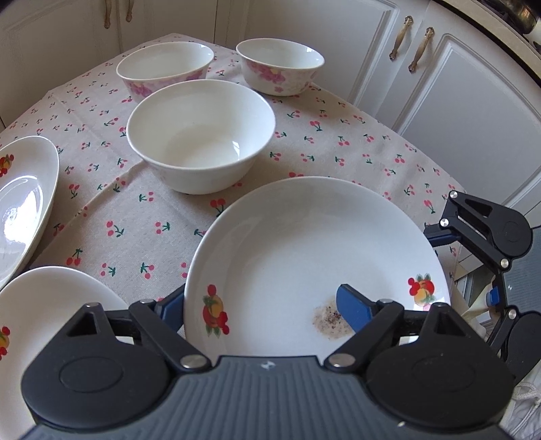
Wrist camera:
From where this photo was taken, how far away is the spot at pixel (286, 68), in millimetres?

228 mm

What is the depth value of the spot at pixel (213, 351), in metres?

0.125 m

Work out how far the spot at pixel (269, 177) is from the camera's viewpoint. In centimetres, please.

21.9 cm

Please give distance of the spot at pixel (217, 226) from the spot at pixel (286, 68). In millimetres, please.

191 mm

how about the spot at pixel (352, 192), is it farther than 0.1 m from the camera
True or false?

True

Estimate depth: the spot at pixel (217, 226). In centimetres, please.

14.9 cm

